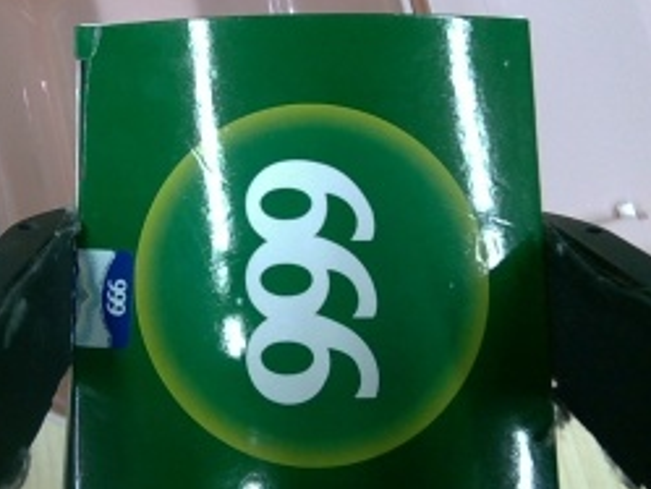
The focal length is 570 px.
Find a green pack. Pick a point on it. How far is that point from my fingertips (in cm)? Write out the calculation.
Where the fingertips would meet: pixel (291, 244), depth ≈ 11.2 cm
Green pack: pixel (312, 197), depth ≈ 8.3 cm
Forward = object depth - fingertip depth = 8.3 - 11.2 = -2.9 cm
Right of the fingertips ≈ 0.1 cm
Down from the fingertips ≈ -0.9 cm
Distance = sqrt(forward^2 + right^2 + down^2) = sqrt((-2.9)^2 + 0.1^2 + (-0.9)^2) = 3.0 cm
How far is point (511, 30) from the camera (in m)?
0.085
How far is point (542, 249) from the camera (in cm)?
8.3
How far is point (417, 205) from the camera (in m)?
0.082
